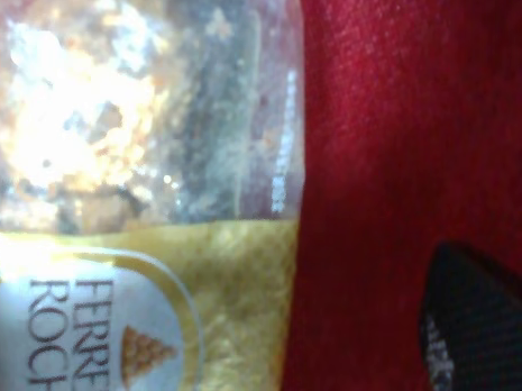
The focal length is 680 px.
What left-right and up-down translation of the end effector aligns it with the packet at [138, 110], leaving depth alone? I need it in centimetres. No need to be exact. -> 1cm left, then 4cm up.
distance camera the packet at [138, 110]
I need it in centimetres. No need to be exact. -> About 9cm.
